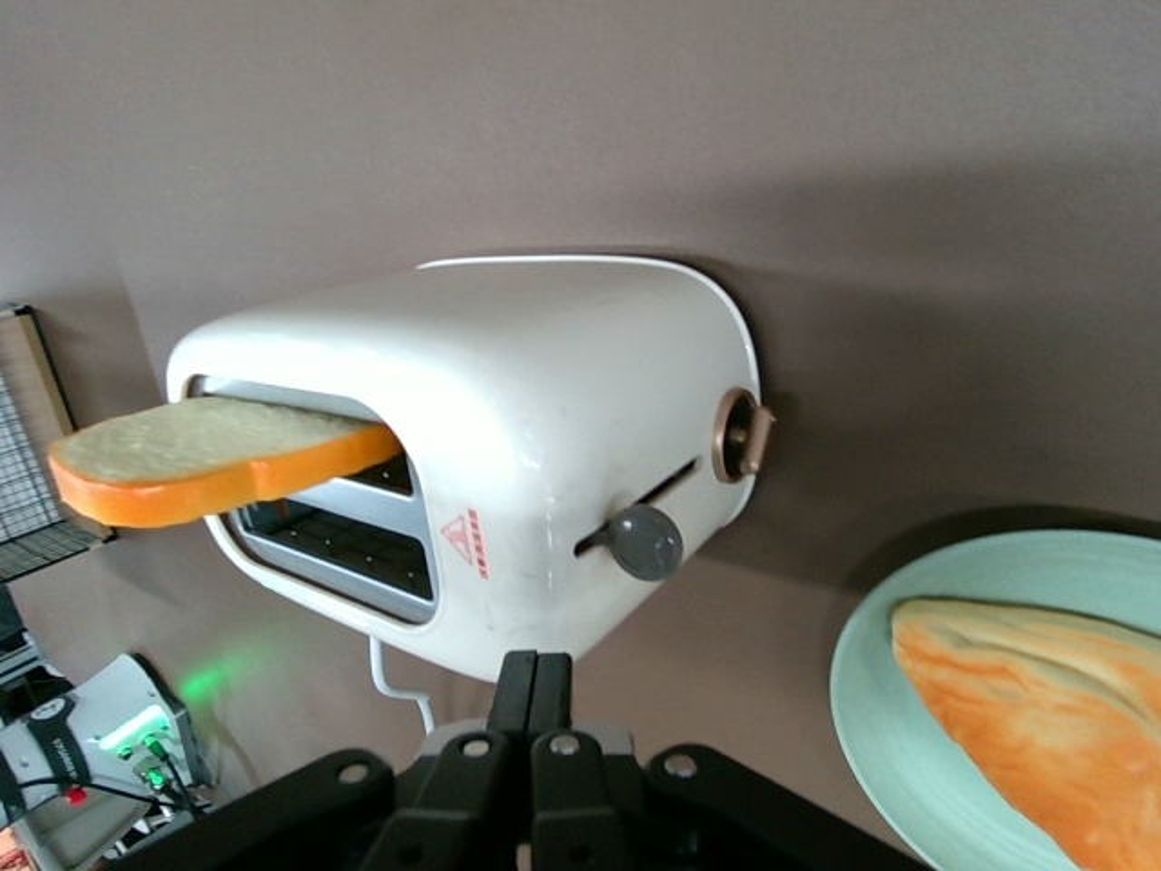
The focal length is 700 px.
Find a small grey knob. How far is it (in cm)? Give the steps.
Pixel: (646, 545)
Edges: (624, 509), (668, 576)
Size in the image = √((668 - 624)² + (576 - 509)²) = 80 px
Actual size ≈ 2.3 cm
Distance = focal length × actual size / size in the image = 700 × 2.3 / 80 = 20.1 cm
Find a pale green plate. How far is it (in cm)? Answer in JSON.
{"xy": [917, 775], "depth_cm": 33.0}
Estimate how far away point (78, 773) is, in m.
0.938
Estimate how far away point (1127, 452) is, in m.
0.246
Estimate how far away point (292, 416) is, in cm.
25.4
